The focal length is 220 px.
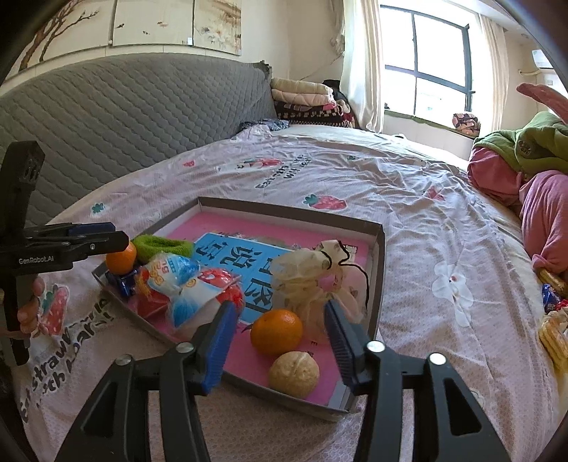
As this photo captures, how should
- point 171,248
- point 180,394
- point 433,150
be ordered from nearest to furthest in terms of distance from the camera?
point 180,394 → point 171,248 → point 433,150

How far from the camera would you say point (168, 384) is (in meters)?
0.053

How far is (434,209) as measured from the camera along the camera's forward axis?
0.352 metres

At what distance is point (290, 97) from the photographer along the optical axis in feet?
4.967

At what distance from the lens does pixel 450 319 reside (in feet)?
0.518

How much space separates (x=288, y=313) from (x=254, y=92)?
1654mm

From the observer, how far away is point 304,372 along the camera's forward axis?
11.7 cm

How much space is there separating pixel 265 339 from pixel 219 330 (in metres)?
0.064

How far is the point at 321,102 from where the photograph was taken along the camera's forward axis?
148.2 cm

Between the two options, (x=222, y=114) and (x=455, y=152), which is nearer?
(x=222, y=114)

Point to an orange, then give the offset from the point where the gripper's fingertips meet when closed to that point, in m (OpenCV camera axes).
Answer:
[121,257], offset (-0.169, -0.028, 0.055)

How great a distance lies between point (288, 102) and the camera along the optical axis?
155.6 cm

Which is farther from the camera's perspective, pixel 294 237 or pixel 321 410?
pixel 294 237

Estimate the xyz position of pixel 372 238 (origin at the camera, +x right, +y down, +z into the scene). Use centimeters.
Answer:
(11.7, -1.3, 26.3)

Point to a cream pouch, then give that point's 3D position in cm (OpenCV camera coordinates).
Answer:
(312, 281), at (2.4, 2.6, 16.9)

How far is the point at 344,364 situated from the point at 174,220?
328mm

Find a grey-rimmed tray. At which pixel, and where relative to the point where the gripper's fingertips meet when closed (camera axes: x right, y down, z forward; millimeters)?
(291,210), offset (12, -90, 175)

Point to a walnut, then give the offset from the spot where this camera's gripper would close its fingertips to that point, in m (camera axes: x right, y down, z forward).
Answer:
(294, 373), offset (0.006, 0.039, -0.013)

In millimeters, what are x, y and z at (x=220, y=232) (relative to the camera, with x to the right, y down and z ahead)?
(-90, -23, 311)

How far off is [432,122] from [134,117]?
2880mm

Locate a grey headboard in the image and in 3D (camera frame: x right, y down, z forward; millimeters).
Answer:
(124, 117), at (-612, -509, 566)

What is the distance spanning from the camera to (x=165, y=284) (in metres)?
0.168
